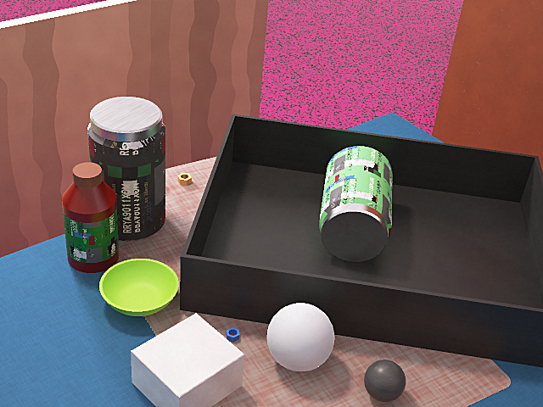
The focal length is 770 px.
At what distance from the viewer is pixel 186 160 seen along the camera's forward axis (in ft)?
4.81

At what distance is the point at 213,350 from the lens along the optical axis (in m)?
0.72

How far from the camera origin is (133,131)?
825mm

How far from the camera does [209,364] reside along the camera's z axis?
0.71m

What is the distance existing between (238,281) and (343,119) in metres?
1.78

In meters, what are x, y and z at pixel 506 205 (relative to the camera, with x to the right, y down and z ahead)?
(0.312, 0.003, 1.031)

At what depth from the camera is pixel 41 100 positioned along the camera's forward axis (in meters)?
1.20

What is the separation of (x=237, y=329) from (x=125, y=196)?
0.657 ft

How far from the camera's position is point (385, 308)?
78.6 cm

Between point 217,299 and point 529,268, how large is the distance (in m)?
0.38

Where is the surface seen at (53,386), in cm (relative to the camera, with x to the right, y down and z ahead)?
(-20.7, 17.4, 73.2)

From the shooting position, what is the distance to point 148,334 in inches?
31.34

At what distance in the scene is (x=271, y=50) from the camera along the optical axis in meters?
2.90

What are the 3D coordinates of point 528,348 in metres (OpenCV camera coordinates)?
(0.261, 0.148, 0.792)

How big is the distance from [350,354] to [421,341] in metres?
0.07

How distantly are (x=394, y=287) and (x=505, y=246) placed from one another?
252 mm

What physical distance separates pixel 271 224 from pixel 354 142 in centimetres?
16.4

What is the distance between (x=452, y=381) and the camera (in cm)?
77.9
